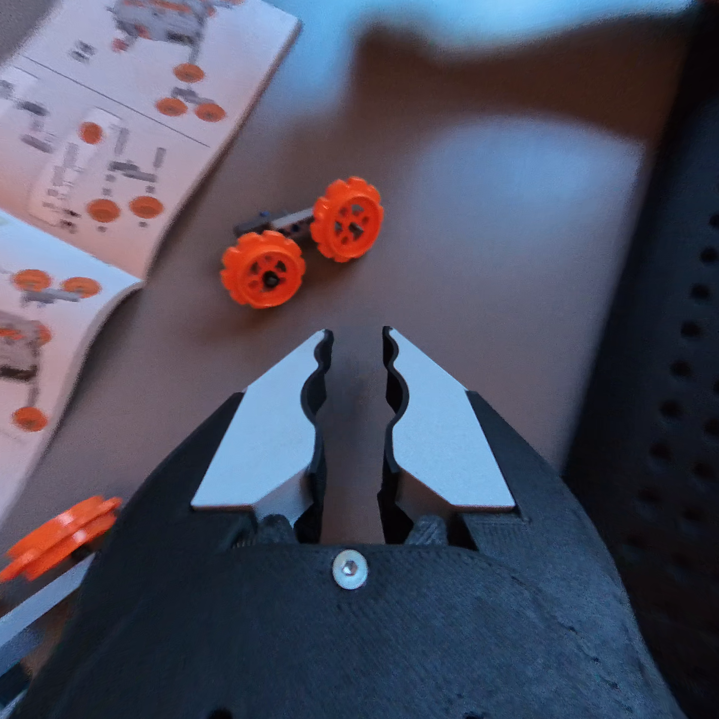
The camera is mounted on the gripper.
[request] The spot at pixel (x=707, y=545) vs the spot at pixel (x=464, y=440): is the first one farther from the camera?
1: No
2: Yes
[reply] 2
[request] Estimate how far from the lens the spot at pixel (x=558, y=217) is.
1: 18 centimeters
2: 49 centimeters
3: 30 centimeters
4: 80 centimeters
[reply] 1
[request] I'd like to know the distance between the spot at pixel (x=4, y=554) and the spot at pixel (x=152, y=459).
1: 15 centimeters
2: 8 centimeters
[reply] 2
